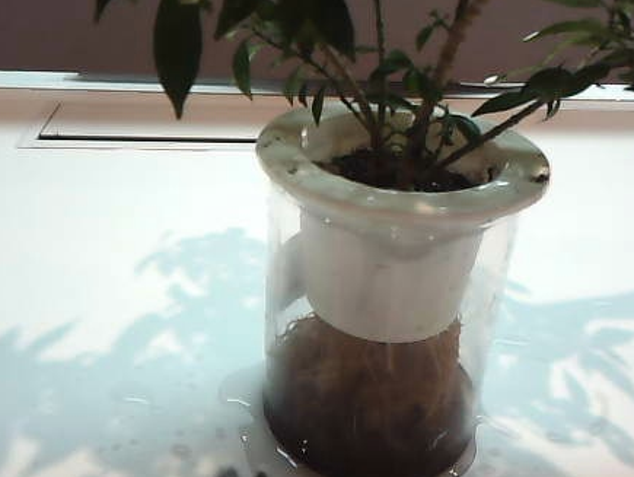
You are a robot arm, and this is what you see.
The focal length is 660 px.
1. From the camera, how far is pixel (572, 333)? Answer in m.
0.387
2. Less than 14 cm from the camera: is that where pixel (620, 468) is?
no
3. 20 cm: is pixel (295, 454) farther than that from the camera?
yes
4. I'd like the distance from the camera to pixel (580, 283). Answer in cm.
43.3
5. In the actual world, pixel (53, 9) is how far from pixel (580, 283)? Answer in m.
0.545
